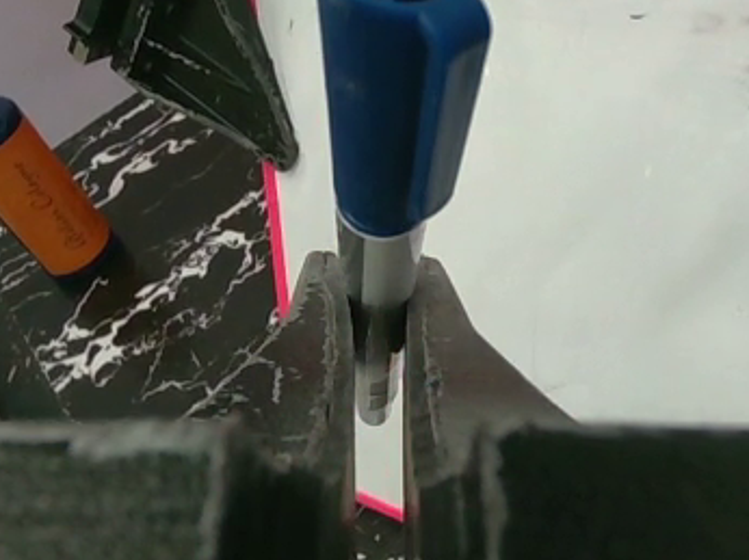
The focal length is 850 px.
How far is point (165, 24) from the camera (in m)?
0.342
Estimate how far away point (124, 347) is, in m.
0.553
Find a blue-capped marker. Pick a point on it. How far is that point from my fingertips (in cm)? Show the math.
Where the fingertips would meet: at (383, 281), depth ~ 14.9 cm
Blue-capped marker: at (401, 11), depth ~ 6.8 cm
Ahead = object depth - fingertip depth = 6.8 - 14.9 = -8.1 cm
Right of the fingertips ~ 0.2 cm
Down from the fingertips ~ -3.2 cm
Total distance = sqrt(ahead**2 + right**2 + down**2) = sqrt((-8.1)**2 + 0.2**2 + (-3.2)**2) = 8.7 cm
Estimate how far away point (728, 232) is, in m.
0.272
